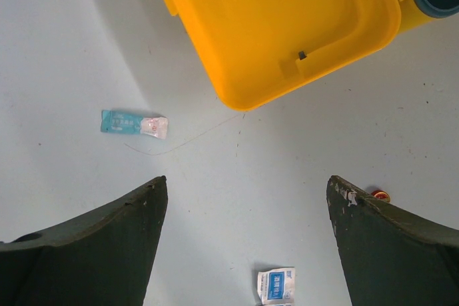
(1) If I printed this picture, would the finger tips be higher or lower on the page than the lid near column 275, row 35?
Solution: Lower
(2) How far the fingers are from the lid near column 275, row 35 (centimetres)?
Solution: About 15.8 cm
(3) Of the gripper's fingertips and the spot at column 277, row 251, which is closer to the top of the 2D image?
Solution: The gripper's fingertips
